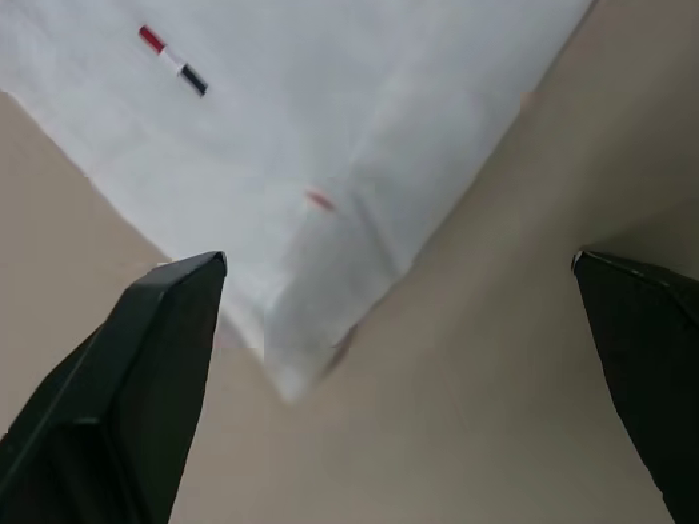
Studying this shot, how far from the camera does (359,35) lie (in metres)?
0.102

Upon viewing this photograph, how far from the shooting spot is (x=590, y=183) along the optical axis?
0.091 meters

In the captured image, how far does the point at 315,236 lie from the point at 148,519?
0.206 feet

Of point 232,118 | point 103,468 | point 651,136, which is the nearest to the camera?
point 103,468

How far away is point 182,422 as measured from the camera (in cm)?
7.8

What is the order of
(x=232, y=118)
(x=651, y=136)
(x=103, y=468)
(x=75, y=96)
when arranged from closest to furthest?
(x=103, y=468) → (x=651, y=136) → (x=232, y=118) → (x=75, y=96)

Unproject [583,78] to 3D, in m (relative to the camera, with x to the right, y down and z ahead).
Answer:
(0.040, -0.032, 0.088)

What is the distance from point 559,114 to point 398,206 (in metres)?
0.034

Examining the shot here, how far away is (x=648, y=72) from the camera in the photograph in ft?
0.273

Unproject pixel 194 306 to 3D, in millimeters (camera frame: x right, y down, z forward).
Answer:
(-25, 7, 84)

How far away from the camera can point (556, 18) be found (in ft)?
0.283

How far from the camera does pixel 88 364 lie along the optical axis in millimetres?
64

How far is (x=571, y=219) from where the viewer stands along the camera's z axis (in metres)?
0.094

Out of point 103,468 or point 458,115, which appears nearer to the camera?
point 103,468

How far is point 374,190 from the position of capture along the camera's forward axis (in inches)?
4.16

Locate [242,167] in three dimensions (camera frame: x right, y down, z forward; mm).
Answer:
(-25, -23, 123)

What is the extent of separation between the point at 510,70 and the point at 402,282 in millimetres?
46

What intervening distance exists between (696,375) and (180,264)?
7.9 centimetres

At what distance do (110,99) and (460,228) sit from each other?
4.30 inches

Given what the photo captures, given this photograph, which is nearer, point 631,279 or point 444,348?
point 631,279

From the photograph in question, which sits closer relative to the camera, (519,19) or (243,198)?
(519,19)

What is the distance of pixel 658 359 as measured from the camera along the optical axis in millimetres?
76

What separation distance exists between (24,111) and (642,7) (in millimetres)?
189
